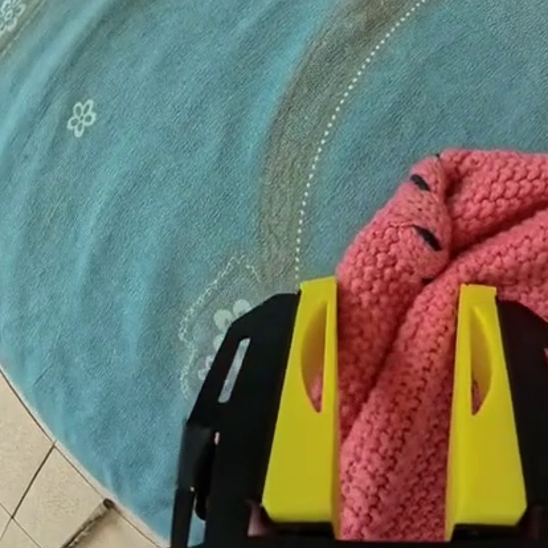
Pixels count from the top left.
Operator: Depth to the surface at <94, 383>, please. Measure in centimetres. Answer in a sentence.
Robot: The surface at <94, 383> is at a depth of 20.7 cm.
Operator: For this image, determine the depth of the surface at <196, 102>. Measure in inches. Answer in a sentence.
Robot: The estimated depth of the surface at <196, 102> from the camera is 7.1 in.
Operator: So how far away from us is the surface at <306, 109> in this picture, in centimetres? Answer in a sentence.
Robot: Relative to the camera, the surface at <306, 109> sits at a depth of 16.8 cm.
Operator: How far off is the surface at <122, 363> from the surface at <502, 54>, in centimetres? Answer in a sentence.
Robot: The distance from the surface at <502, 54> to the surface at <122, 363> is 25.7 cm.
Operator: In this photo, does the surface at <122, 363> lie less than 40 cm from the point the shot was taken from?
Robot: Yes
